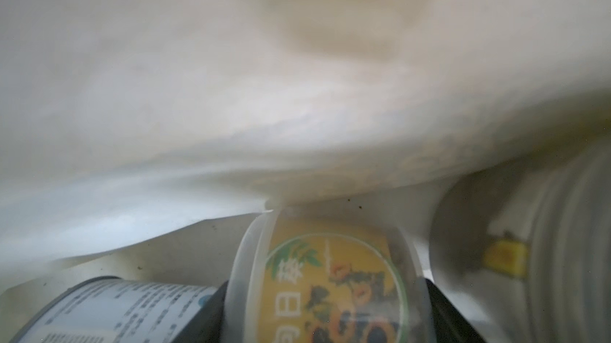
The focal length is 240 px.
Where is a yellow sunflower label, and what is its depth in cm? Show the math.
Pixel: (333, 307)
Edges: (261, 294), (406, 300)
Size in the image = √((406 - 261)² + (300 - 294)²) = 145 px
Real size ≈ 4.2 cm
Distance = focal length · real size / size in the image = 240 · 4.2 / 145 = 7.0 cm
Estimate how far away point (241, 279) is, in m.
0.076
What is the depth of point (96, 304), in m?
0.094
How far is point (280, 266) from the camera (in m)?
0.074
